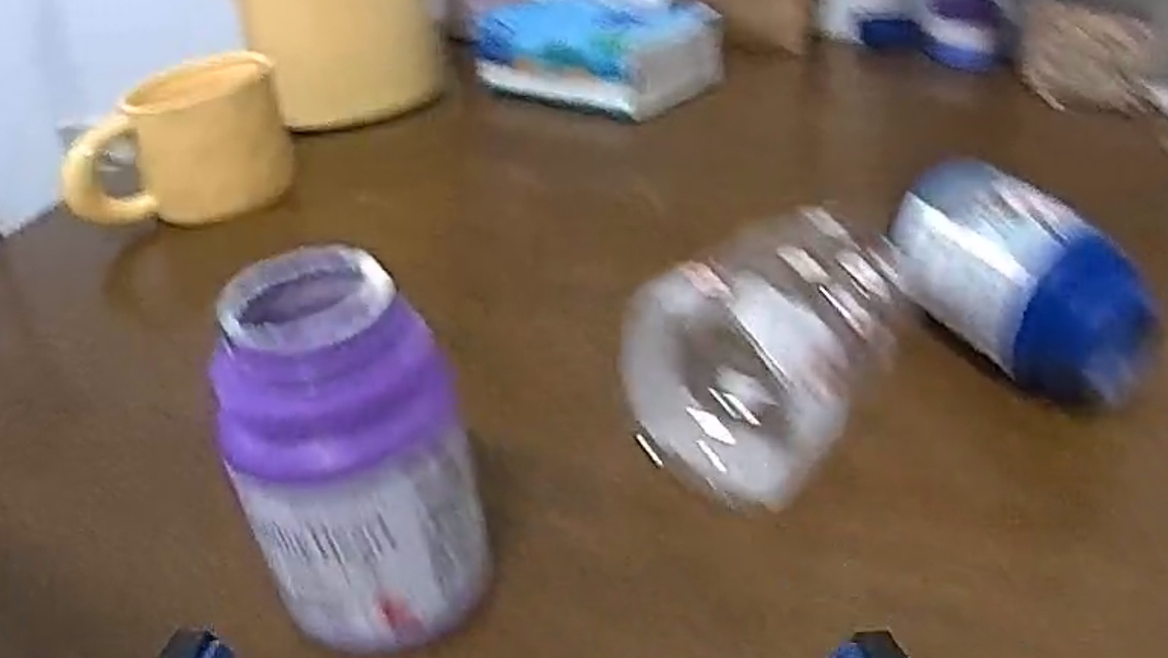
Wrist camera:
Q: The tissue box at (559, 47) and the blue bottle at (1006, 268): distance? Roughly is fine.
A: 36cm.
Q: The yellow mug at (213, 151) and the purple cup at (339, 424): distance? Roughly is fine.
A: 34cm.
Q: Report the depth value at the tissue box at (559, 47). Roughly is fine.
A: 57cm.
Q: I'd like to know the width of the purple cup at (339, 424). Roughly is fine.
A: 6cm.
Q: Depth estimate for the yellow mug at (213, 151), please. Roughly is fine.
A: 49cm.
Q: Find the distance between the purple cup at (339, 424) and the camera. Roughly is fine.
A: 21cm.
